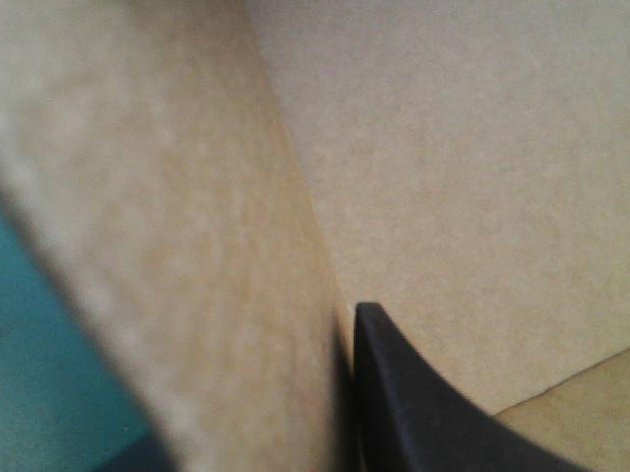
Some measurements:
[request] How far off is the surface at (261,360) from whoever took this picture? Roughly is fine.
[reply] 0.07 m
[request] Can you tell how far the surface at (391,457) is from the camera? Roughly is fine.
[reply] 0.07 m
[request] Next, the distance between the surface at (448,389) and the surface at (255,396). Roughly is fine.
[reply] 0.03 m
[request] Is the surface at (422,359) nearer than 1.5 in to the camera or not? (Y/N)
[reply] N
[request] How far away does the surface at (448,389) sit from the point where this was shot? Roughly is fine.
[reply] 0.08 m
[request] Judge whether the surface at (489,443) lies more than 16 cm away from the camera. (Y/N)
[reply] N
